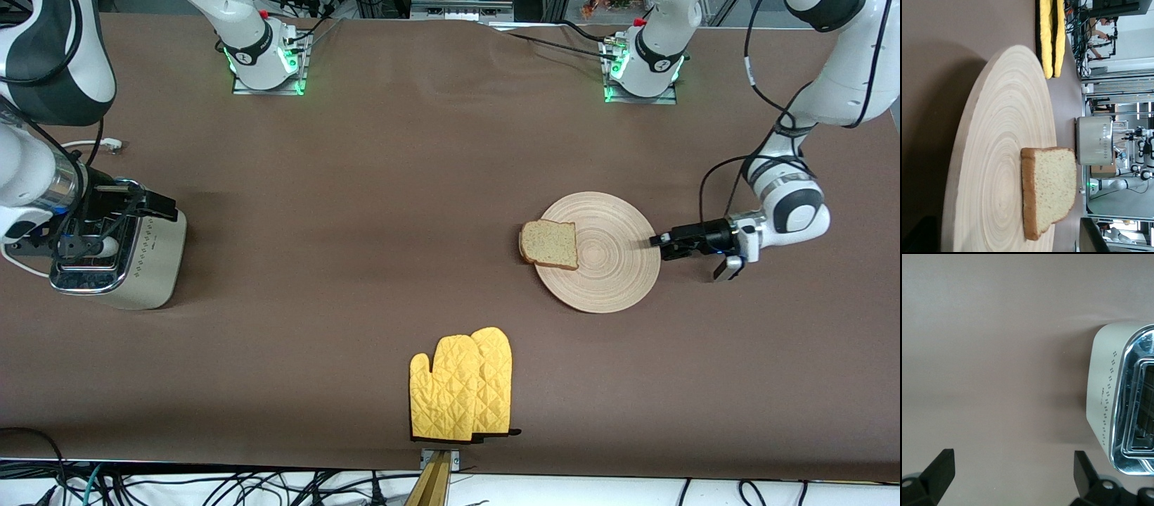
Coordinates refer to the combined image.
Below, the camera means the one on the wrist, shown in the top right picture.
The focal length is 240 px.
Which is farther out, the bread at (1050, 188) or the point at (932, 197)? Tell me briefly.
The bread at (1050, 188), it's more distant.
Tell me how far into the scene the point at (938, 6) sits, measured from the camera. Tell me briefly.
17.4 cm from the camera.
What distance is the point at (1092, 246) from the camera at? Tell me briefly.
Looks like 11.8 cm.
